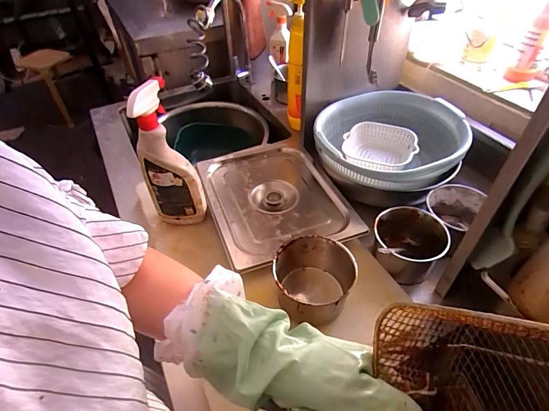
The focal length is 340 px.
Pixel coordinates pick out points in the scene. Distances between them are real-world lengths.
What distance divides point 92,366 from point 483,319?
237 millimetres

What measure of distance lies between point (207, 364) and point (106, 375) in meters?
0.096

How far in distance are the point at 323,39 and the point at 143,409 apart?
0.733 meters

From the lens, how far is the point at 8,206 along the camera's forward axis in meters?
0.194

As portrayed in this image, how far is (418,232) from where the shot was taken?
0.658 metres

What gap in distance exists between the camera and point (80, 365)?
205 mm

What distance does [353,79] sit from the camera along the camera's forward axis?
2.713 ft

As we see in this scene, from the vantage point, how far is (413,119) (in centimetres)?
82.3

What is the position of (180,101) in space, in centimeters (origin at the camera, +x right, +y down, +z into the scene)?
(-31.1, -34.6, 114.6)

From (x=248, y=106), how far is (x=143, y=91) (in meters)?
0.659

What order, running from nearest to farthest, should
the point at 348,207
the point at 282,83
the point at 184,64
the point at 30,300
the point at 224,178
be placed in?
1. the point at 30,300
2. the point at 348,207
3. the point at 224,178
4. the point at 282,83
5. the point at 184,64

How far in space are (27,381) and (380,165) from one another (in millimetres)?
672

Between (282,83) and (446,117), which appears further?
(282,83)

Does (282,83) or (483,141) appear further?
(282,83)

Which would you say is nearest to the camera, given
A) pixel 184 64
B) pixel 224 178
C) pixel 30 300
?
pixel 30 300

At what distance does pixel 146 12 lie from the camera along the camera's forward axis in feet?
4.406

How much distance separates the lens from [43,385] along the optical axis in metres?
0.194

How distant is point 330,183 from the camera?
74.8 centimetres

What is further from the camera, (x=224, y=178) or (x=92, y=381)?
(x=224, y=178)

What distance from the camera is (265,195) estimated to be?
0.712 meters

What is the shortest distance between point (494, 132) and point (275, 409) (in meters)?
0.706

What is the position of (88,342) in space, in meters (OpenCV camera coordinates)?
(-0.113, 0.083, 0.209)

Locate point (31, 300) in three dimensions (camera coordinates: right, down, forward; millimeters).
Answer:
(-139, 54, 197)
